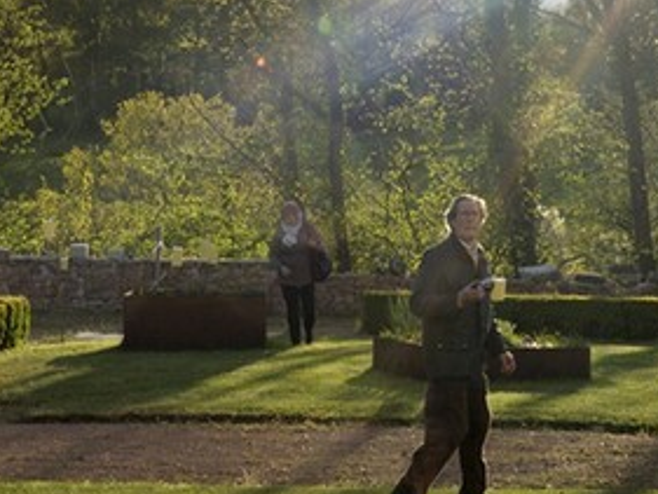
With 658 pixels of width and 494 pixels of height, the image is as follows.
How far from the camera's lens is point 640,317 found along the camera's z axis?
22.5 metres

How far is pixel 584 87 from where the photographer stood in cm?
4987

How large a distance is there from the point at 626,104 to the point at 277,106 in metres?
12.9

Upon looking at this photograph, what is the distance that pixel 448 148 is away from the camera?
129ft

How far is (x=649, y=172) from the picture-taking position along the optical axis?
43313 mm

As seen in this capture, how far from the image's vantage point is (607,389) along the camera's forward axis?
16396 millimetres

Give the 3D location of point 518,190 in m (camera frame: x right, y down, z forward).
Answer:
(3.03, -0.92, 30.67)

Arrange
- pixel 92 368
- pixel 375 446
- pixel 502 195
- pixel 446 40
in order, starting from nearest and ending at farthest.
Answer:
pixel 375 446 < pixel 92 368 < pixel 502 195 < pixel 446 40

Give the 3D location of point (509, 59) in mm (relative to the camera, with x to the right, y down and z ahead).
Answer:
(2951, -3102, 31229)

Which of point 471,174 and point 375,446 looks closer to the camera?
point 375,446

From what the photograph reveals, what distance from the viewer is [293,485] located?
36.3ft

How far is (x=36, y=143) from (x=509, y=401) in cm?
4993

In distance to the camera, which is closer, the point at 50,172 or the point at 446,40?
the point at 446,40

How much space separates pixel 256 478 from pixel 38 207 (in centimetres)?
2536

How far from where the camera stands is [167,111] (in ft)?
150

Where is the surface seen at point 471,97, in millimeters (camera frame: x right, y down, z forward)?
(3255, -3459, 43444)

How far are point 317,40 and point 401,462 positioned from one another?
24.7 meters

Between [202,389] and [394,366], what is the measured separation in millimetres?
1967

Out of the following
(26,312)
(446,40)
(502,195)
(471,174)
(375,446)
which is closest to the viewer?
(375,446)

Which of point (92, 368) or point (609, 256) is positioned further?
point (609, 256)

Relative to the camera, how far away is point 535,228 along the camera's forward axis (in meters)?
31.1

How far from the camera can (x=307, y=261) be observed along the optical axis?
66.0 ft

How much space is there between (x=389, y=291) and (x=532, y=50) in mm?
16387
